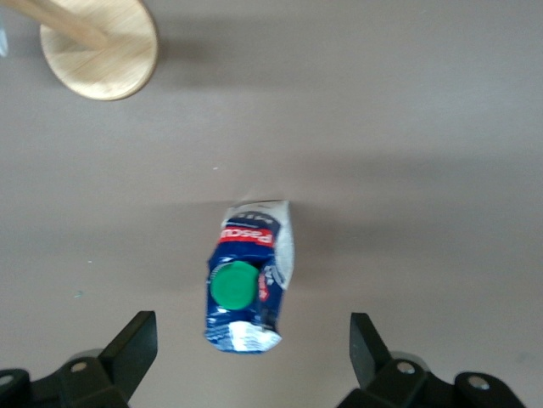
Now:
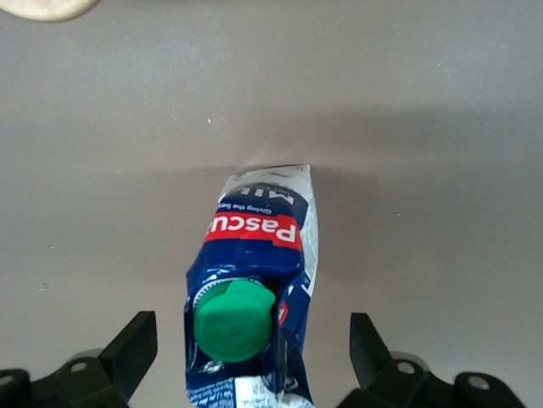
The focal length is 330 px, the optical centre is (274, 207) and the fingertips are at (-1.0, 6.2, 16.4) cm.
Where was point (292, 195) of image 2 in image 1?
[271, 219]
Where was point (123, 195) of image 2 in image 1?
[148, 221]
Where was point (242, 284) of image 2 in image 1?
[239, 264]
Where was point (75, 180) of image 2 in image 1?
[112, 209]
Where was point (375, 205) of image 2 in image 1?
[338, 231]
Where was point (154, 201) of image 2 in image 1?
[171, 225]
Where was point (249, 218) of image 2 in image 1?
[244, 230]
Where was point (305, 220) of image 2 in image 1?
[280, 236]
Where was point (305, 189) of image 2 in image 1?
[281, 216]
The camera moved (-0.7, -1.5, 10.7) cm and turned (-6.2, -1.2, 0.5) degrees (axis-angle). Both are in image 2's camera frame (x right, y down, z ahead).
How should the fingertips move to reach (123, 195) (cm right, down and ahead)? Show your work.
Match in image 1: (148, 221)
Lens distortion: small
Corrected for the turn = (148, 221) rotated by (6.2, 1.2, -0.5) degrees = (156, 186)
Parallax in x = 156 − 123 = 33 px
Pixels from centre = 156 − 274 = -118 px
Depth = (focal length × move right − pixels from centre × move ahead) ÷ parallax = (330 × (-0.7) − (-118) × 10.7) ÷ 33 = (-231 − (-1262.6)) ÷ 33 = 1031.6 ÷ 33 = 31.3 cm
Right of the camera = (x − centre x) × depth ÷ focal length = (123 − 274) × 31.3 ÷ 330 = -14.3 cm
Down from the camera = (y − centre y) × depth ÷ focal length = (195 − 207) × 31.3 ÷ 330 = -1.1 cm
Offset = (right, down, depth) − fingertips = (-14.3, -1.1, 31.3) − (-1.0, 6.2, 16.4) = (-13.3, -7.3, 14.9) cm
Is that point where the fingertips would close? no
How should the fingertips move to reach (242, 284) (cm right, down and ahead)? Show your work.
Match in image 1: (239, 264)
Lens distortion: small
Corrected for the turn = (239, 264) rotated by (6.2, 1.2, -0.5) degrees = (247, 228)
Parallax in y = 228 − 284 = -56 px
Pixels from centre = 228 − 207 = 21 px
Depth = (focal length × move down − pixels from centre × move ahead) ÷ parallax = (330 × (-1.5) − 21 × 10.7) ÷ (-56) = (-495 − 224.7) ÷ (-56) = -719.7 ÷ (-56) = 12.9 cm
Right of the camera = (x − centre x) × depth ÷ focal length = (242 − 274) × 12.9 ÷ 330 = -1.3 cm
Down from the camera = (y − centre y) × depth ÷ focal length = (284 − 207) × 12.9 ÷ 330 = 3.0 cm
Offset = (right, down, depth) − fingertips = (-1.3, 3.0, 12.9) − (-1.0, 6.2, 16.4) = (-0.3, -3.2, -3.5) cm
Is that point where the fingertips would close? no
